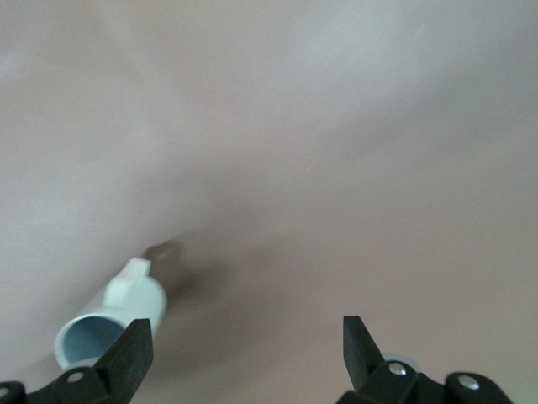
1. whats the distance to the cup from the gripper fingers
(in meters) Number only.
0.222
